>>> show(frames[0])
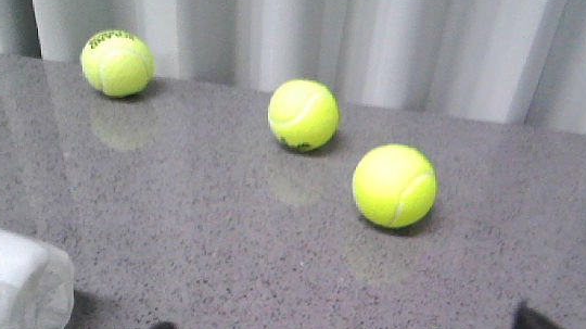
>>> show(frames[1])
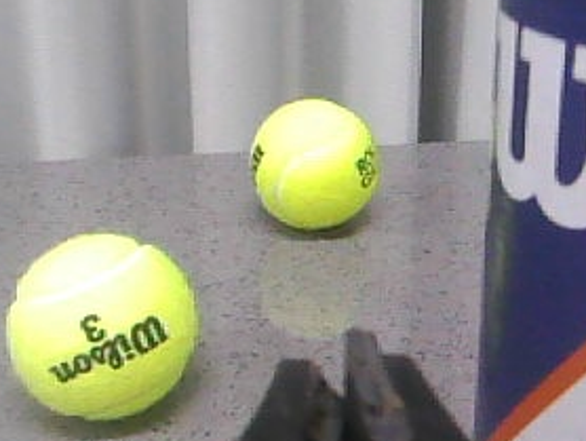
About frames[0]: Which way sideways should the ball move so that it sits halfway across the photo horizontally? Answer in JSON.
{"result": "left"}
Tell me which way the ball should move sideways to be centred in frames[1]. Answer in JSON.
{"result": "right"}
